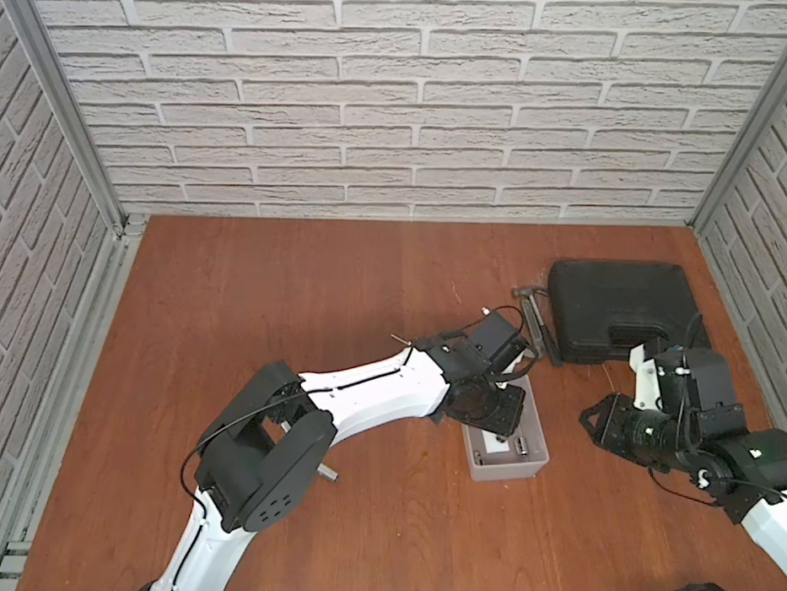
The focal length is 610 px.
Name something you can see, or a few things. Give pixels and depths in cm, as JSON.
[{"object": "black plastic tool case", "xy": [590, 300], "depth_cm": 105.2}]
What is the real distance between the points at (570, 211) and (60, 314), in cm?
99.0
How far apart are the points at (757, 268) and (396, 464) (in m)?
0.736
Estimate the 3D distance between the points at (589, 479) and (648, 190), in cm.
60.5
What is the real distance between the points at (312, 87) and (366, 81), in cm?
9.2
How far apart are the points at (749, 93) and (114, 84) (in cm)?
107.7
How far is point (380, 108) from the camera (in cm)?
107.4
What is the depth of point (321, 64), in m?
1.008
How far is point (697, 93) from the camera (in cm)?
104.6
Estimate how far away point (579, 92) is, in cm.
104.6
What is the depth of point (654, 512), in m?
0.875
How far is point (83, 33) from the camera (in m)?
0.966
